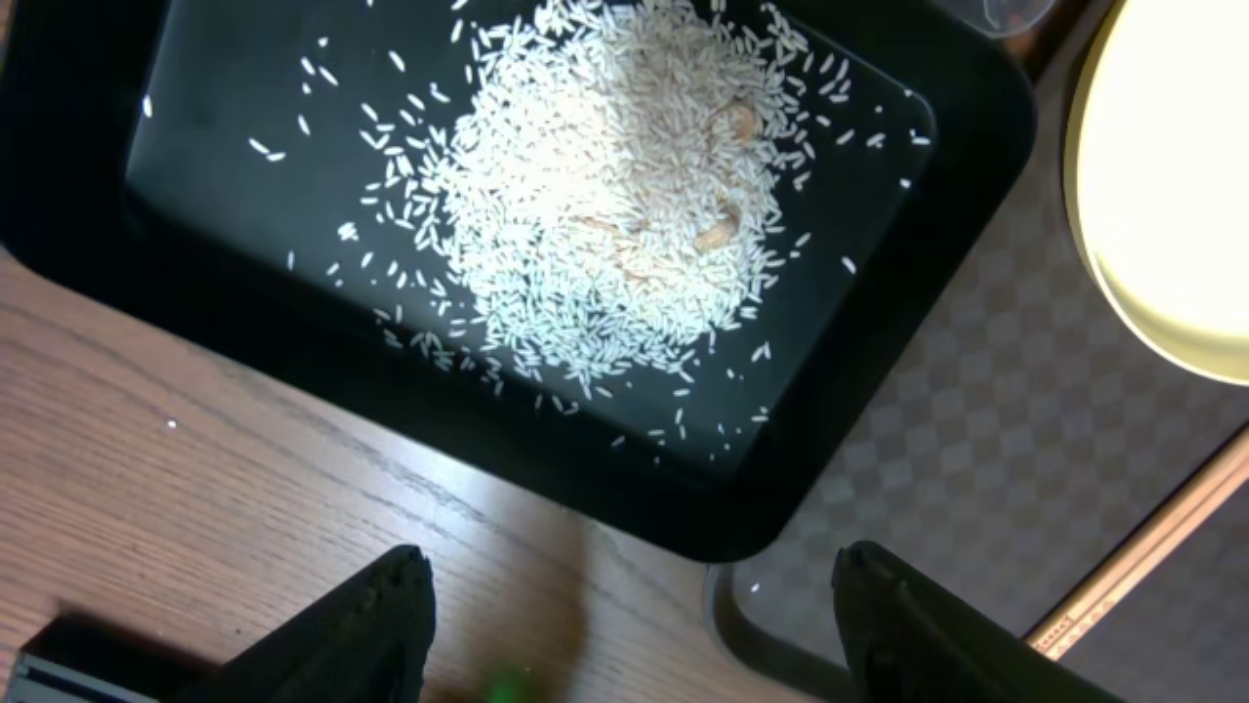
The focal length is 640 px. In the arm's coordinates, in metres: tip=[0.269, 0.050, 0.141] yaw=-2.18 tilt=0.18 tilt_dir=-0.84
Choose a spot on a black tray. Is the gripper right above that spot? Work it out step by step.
Black tray: at (162, 237)
Going straight down, the gripper lands at: (610, 332)
Offset right in the image: about -0.161 m
Offset up in the image: about 0.035 m
Image right, in the arm's axes = (cos(yaw), sin(yaw)) = (cos(-2.18), sin(-2.18)) = (-0.572, -0.820)
Image up, in the arm's axes = (-sin(yaw), cos(yaw)) = (0.820, -0.572)
Move = offset right * image right + offset up * image up = -0.161 * (-0.572, -0.820) + 0.035 * (0.820, -0.572) = (0.121, 0.112) m
Goal = tip + move = (0.269, 0.050) + (0.121, 0.112) = (0.390, 0.162) m
Distance to move = sqrt(0.121^2 + 0.112^2) = 0.165 m
Lined up (within 0.02 m)? 0.165 >= 0.02, so no
